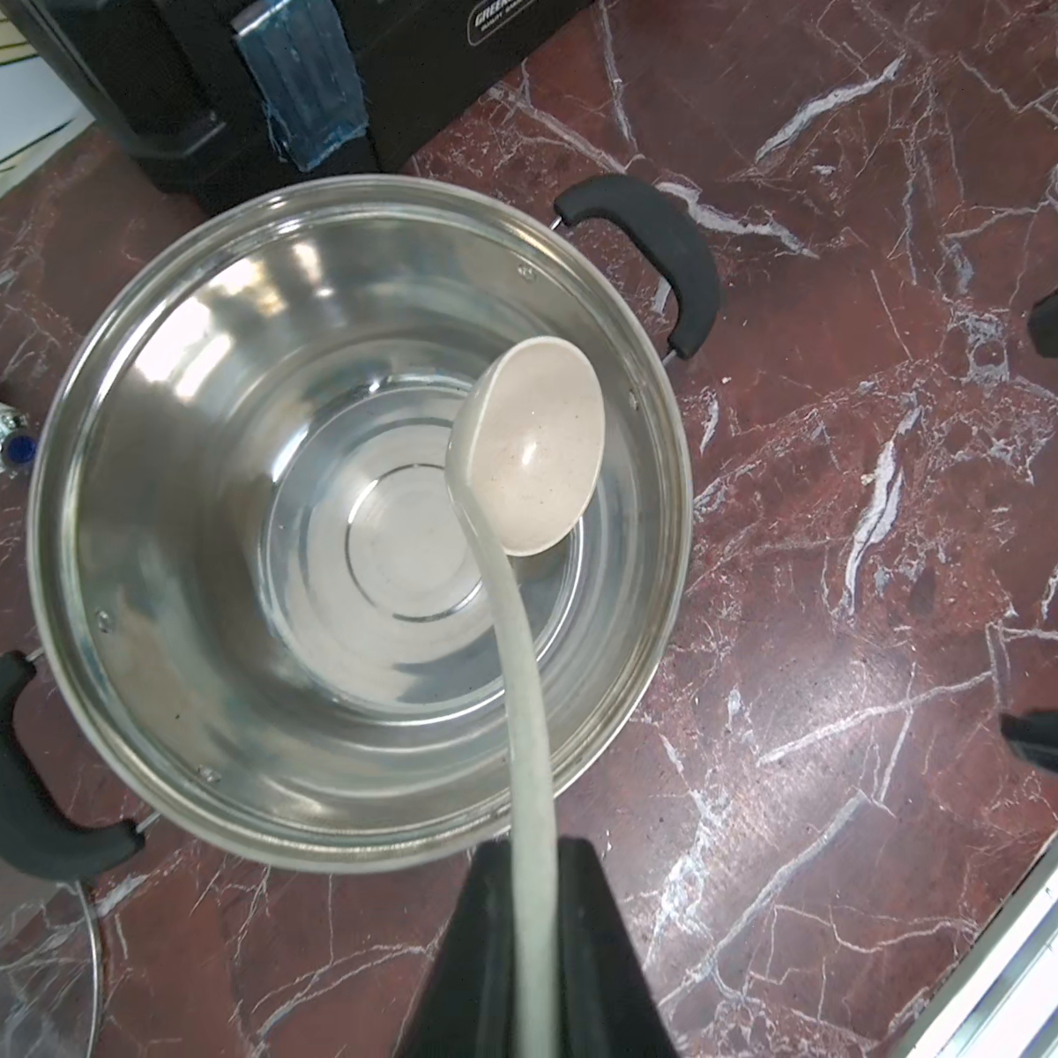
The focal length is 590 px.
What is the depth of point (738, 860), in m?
0.324
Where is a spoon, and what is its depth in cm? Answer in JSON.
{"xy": [532, 448], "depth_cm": 26.3}
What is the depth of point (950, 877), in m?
0.324
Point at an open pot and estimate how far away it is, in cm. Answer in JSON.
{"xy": [127, 385], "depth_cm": 25.0}
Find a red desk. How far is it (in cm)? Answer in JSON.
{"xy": [923, 549], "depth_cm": 35.2}
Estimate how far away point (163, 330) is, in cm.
25.3
